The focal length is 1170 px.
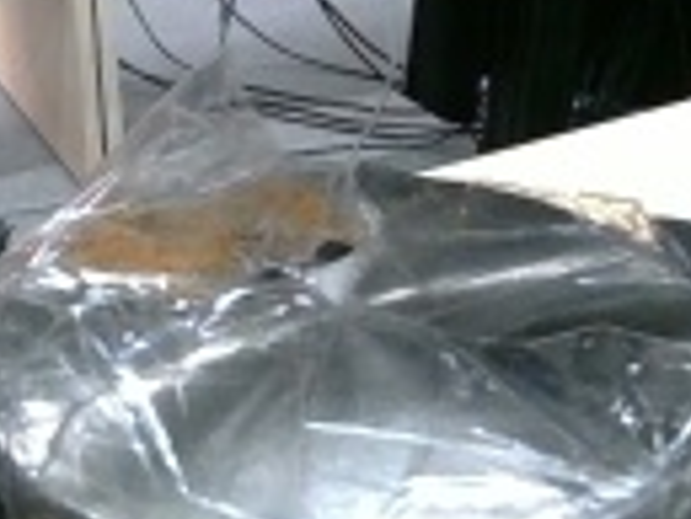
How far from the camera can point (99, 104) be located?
1.648 m

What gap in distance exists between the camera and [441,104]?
1518 millimetres

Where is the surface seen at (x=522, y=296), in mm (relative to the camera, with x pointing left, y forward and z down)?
(-11, 79, 2)

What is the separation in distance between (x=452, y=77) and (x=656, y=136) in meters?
1.046

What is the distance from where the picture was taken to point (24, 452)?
65 mm

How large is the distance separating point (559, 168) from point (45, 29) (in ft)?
4.528

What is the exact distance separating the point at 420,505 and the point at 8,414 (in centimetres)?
2.5

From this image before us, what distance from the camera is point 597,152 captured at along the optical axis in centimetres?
46.0

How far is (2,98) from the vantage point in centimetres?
196.9

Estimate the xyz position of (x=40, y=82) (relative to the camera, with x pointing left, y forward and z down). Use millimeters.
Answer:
(479, 1771, -277)

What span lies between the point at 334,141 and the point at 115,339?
5.712ft

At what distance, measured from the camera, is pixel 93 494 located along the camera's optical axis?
6.2cm

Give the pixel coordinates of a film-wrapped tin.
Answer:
[345,462]

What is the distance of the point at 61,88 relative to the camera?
169.5cm

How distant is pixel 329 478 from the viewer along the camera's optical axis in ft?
0.210
